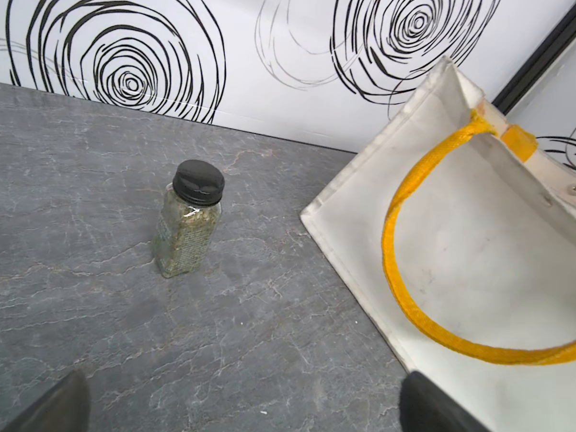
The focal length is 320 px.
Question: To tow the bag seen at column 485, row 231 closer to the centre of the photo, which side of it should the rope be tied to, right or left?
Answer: left

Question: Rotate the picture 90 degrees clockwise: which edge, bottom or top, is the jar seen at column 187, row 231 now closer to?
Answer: top

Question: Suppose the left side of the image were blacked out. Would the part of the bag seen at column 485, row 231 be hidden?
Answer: no

